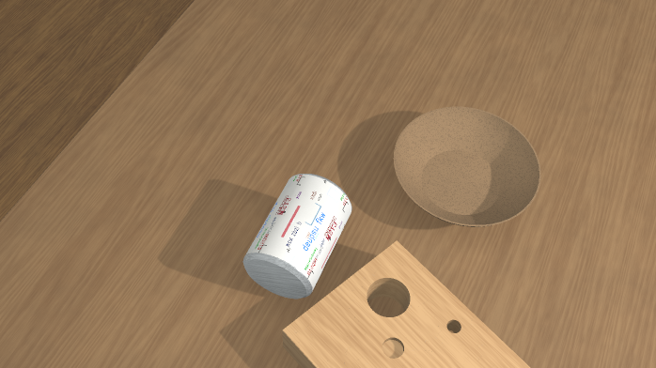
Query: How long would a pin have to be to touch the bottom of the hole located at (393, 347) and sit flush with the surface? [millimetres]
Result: 6 mm.
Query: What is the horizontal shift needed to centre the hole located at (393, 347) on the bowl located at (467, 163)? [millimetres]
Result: 234 mm.
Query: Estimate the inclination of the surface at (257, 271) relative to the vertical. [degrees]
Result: 0 deg.
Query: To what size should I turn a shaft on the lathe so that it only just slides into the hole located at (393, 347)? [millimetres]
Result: 21 mm.
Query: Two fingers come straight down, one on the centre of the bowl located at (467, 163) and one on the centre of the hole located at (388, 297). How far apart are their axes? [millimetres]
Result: 189 mm.
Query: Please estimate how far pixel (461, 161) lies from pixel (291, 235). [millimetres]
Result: 250 mm.
